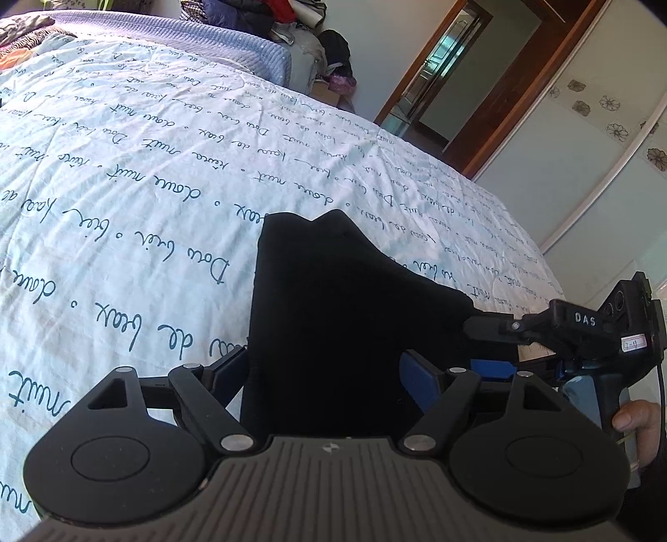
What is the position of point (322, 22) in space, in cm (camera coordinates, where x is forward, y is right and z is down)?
(175.3, -5.3, -193.3)

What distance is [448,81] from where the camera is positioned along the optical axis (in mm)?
3338

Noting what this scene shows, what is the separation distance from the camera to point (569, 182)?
937 millimetres

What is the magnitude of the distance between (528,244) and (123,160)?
826 mm

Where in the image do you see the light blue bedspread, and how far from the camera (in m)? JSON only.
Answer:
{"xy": [124, 187], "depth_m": 0.223}

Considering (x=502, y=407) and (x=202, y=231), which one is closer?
(x=502, y=407)

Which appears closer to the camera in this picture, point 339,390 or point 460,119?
point 339,390

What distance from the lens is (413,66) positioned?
2.10 meters

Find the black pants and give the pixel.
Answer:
(333, 300)

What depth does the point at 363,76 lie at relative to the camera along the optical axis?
2188mm

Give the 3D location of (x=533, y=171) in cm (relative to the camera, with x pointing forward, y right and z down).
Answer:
(116.7, 96.1, -50.5)

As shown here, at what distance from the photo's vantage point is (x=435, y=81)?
3.43m

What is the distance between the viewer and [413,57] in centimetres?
203.8

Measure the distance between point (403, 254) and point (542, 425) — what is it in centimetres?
30.3

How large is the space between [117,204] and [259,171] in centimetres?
16.3

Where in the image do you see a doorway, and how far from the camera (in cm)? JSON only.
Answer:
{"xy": [441, 79], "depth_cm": 336.7}

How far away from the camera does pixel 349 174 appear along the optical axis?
42.3 cm

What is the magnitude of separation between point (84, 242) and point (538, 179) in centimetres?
153.6

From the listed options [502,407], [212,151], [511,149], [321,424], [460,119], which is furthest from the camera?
[460,119]

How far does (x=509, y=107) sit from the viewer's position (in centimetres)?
142.5
